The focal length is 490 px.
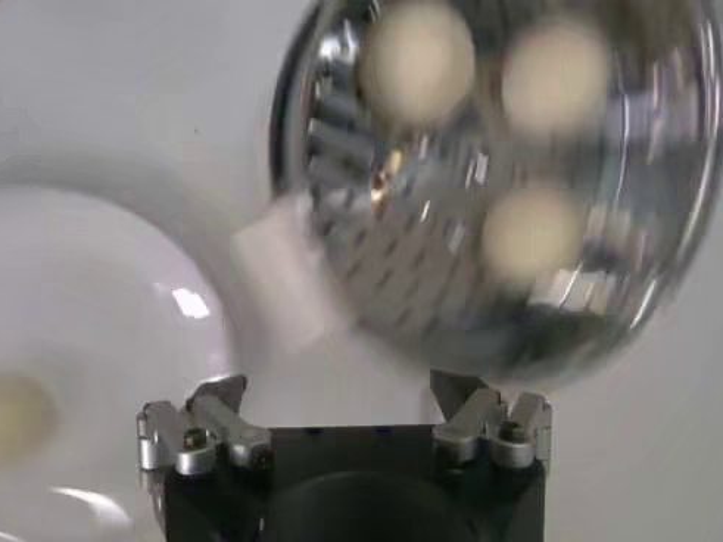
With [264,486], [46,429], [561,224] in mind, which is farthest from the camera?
[46,429]

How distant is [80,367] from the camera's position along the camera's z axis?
0.420 meters

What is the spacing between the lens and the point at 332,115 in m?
0.321

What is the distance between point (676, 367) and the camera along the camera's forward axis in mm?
597

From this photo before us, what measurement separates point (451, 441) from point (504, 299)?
0.236 m

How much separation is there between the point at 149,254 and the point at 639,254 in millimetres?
388

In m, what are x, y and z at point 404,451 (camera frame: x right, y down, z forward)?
(0.013, 0.057, 0.154)

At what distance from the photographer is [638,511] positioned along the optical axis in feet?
1.954

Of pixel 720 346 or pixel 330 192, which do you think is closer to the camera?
pixel 330 192

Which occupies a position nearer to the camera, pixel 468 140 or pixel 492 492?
pixel 492 492

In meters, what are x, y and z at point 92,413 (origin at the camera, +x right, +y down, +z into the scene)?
(-0.250, 0.132, 0.429)

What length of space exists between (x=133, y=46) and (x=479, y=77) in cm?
28.6

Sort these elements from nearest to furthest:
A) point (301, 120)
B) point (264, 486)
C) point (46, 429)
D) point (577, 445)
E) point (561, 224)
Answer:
point (264, 486)
point (301, 120)
point (561, 224)
point (46, 429)
point (577, 445)

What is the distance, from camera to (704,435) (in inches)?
23.98

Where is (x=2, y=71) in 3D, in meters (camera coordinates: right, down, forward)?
(-0.289, -0.160, 0.369)

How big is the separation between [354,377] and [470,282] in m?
0.205

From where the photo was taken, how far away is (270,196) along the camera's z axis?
460 millimetres

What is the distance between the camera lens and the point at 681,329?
60.6 centimetres

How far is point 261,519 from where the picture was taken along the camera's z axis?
122mm

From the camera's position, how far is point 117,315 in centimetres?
42.3

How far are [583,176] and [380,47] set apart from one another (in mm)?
195

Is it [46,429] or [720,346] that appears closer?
[46,429]
